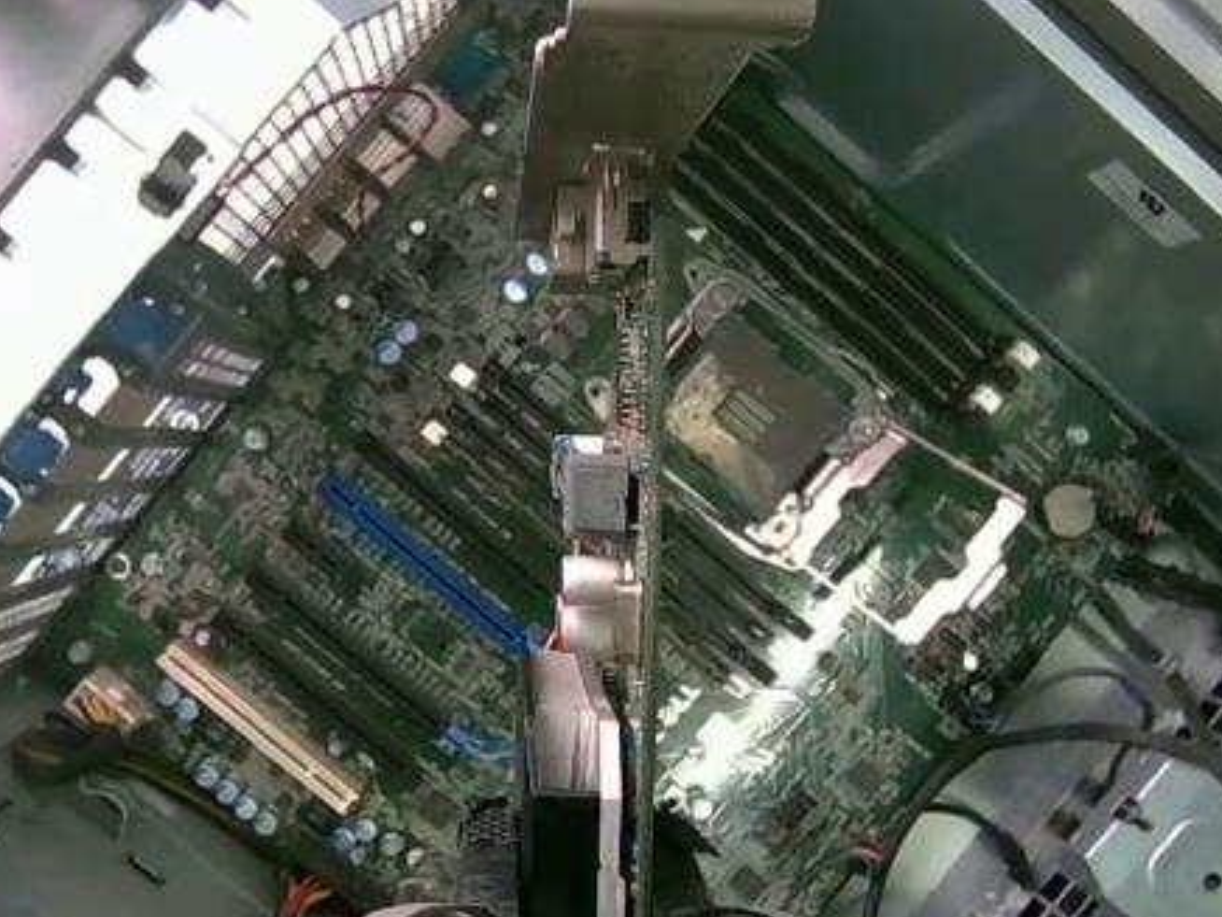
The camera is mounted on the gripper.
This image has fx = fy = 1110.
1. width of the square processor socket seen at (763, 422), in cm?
5.7 centimeters.
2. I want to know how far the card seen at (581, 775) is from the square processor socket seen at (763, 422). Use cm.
28.5 centimeters.
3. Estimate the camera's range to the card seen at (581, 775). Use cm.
13.1 centimeters.
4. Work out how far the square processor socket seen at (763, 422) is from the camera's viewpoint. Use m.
0.397 meters.
